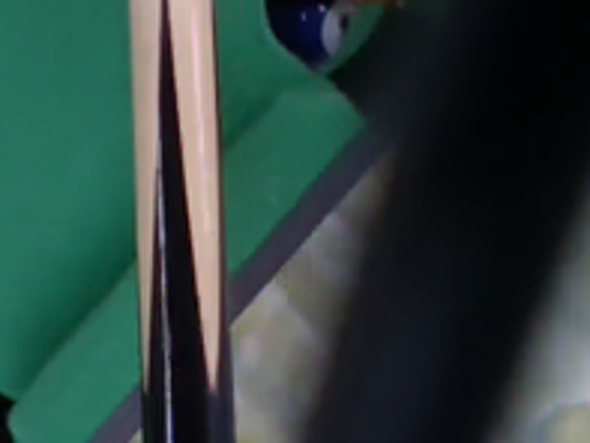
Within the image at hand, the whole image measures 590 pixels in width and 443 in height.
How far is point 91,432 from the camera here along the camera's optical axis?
32.4 cm

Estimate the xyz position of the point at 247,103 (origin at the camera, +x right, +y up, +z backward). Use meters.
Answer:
(-0.012, 0.029, -0.330)

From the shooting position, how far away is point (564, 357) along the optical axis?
0.453 metres

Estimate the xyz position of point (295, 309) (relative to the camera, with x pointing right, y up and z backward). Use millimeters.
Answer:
(0, -26, -394)

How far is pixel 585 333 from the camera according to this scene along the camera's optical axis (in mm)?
453

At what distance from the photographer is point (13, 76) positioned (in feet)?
1.019

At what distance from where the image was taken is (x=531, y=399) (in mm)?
453

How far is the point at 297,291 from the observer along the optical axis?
393mm

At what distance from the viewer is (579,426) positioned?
1.525 feet

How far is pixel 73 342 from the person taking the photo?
0.321 metres

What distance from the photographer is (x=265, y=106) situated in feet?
1.080

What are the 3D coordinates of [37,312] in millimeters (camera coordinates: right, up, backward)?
(-63, -22, -328)
